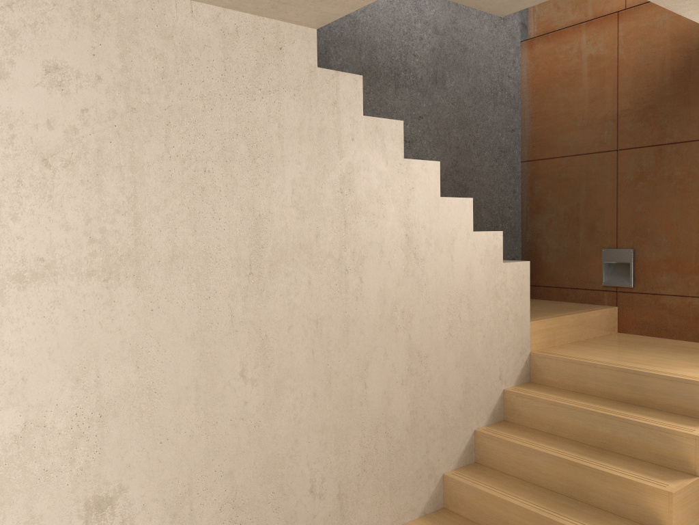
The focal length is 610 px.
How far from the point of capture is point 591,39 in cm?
426

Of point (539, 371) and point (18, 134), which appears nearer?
point (18, 134)

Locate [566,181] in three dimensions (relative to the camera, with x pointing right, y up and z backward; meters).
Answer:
(1.60, 0.60, -4.47)

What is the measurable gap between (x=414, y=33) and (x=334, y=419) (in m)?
2.64

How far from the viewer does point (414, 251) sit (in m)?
2.99

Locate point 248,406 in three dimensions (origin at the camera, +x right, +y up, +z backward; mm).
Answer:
(-408, -582, -2452)

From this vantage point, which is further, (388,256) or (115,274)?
(388,256)

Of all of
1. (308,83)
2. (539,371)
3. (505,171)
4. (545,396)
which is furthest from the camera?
(505,171)

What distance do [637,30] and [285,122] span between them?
2796 millimetres

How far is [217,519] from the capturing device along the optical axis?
7.81 feet

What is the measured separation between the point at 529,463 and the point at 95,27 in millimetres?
2703

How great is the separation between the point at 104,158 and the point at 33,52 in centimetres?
38

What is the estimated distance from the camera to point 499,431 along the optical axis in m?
3.28

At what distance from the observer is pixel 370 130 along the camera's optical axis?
2.80 meters

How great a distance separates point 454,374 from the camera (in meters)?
3.20

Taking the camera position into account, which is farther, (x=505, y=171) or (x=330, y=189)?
(x=505, y=171)

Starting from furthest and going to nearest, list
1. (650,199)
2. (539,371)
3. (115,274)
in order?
(650,199) → (539,371) → (115,274)

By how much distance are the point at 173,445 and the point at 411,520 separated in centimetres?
138

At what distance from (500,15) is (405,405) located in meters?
2.15

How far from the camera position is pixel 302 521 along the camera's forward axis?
8.63ft

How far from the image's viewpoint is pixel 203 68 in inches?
90.2

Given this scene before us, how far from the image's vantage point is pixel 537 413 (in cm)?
328

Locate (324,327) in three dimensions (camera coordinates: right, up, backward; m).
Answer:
(-0.11, -0.28, -2.67)
